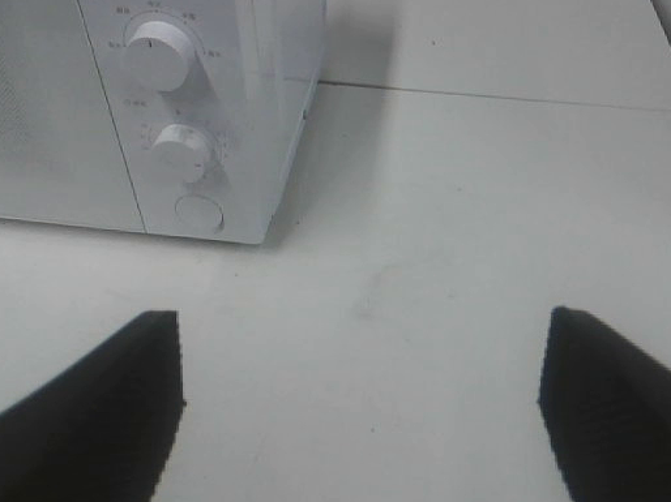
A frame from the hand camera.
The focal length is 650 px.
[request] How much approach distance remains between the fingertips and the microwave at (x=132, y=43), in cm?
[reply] 27 centimetres
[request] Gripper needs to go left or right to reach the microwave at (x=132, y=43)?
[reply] Left
